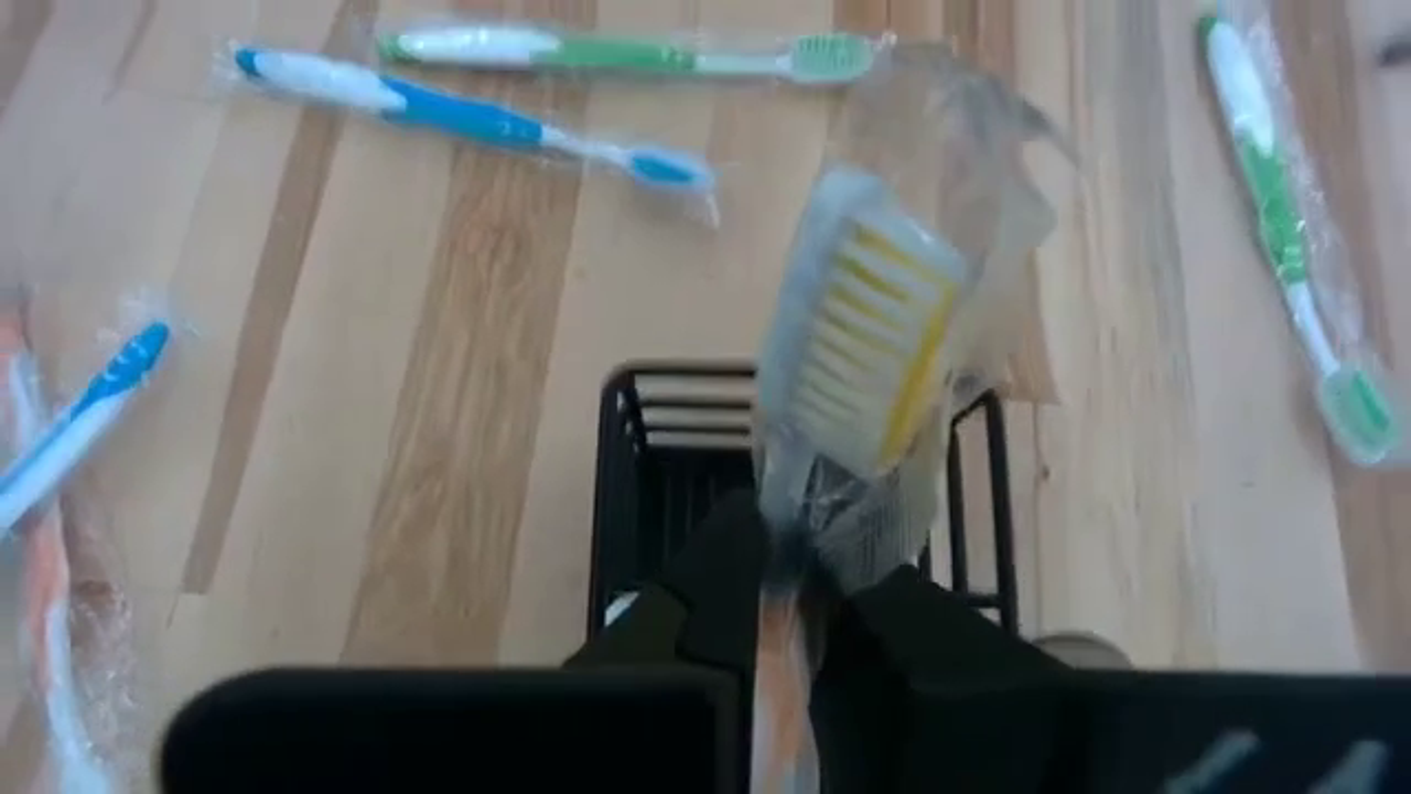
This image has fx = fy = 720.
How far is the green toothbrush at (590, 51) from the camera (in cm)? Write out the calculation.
Physical size ≈ 18.5 cm
Edge pixels: (380, 46), (873, 59)
Size in pixels = √((873 - 380)² + (59 - 46)²) = 493 px
Distance from the camera = focal length × physical size / size in pixels = 720 × 18.5 / 493 = 27.0 cm
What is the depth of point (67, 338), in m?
0.235
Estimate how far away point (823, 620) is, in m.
0.081
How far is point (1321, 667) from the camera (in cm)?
21.8
